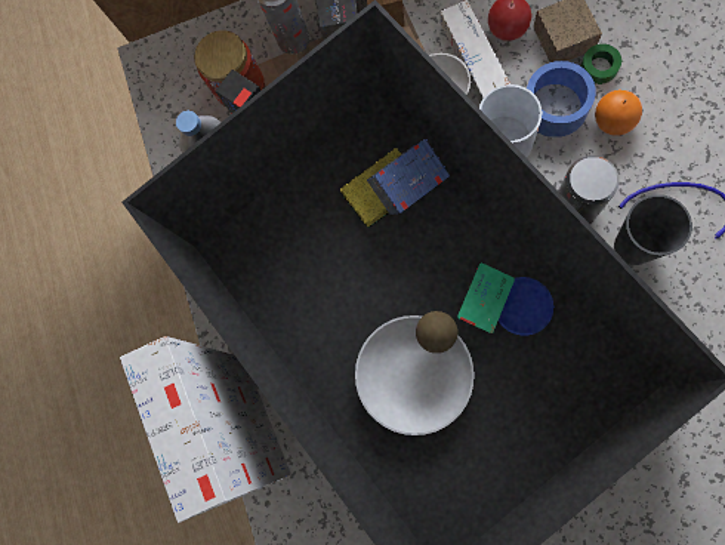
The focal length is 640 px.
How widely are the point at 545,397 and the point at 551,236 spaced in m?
0.23

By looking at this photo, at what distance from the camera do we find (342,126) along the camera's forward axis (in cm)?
99.9

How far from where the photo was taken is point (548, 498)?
768 millimetres

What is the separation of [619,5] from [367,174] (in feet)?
1.55

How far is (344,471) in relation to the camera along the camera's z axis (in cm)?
76.2

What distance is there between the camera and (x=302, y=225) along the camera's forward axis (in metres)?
0.98

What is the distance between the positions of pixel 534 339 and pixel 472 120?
0.32 m

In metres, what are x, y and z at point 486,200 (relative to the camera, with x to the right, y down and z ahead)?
(0.184, -0.107, 0.951)

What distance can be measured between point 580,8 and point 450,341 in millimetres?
537

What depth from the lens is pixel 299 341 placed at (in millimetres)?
941

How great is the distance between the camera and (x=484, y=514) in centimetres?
85.8

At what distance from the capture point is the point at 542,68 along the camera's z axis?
0.94 m

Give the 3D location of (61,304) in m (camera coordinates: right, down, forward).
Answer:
(-0.813, 0.086, 1.730)

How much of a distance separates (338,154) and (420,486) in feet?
1.66

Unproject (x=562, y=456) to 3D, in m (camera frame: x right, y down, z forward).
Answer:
(0.273, 0.251, 0.861)

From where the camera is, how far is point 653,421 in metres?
0.73

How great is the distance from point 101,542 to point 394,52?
54.74 inches

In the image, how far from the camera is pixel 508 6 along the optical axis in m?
0.95
